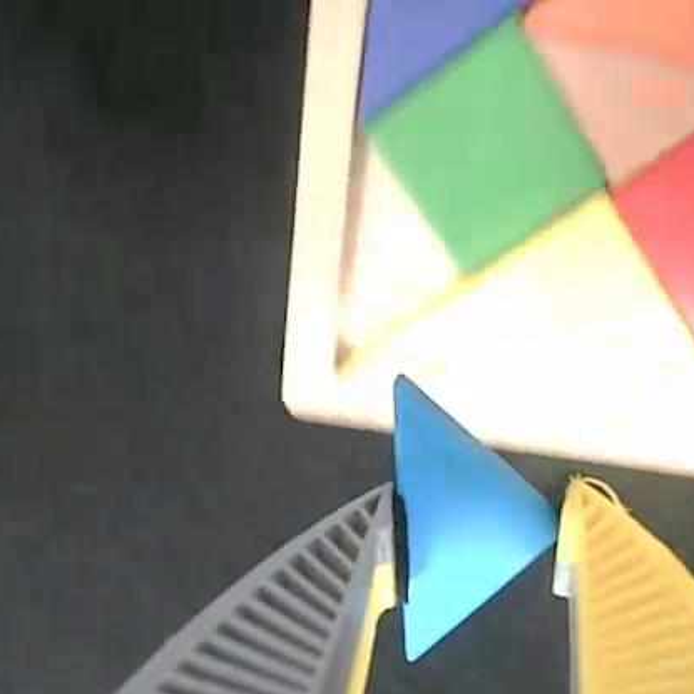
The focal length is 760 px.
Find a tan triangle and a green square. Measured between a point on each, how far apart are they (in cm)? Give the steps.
Tan triangle: at (636, 104), depth ≈ 15.5 cm
Green square: at (484, 142), depth ≈ 15.7 cm
Gap across the image ≈ 3.1 cm
Depth gap = 15.7 - 15.5 = 0.2 cm
Total distance = sqrt(gap across the image^2 + depth gap^2) = sqrt(3.1^2 + 0.2^2) = 3.1 cm
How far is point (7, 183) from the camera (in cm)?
16.5
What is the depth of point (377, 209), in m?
0.163
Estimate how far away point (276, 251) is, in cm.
17.0
